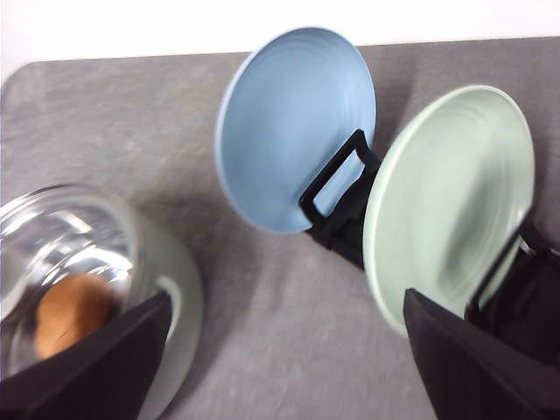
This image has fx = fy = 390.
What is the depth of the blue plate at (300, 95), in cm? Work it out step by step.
Actual span ≈ 19.5 cm
Opposite edges: (233, 204), (350, 44)
Span in the image = √((350 - 233)² + (204 - 44)²) = 198 px
Distance = focal length × actual span / span in the image = 390 × 19.5 / 198 = 38.4 cm
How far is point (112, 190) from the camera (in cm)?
59.6
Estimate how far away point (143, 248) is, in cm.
35.0
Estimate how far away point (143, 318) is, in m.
0.104
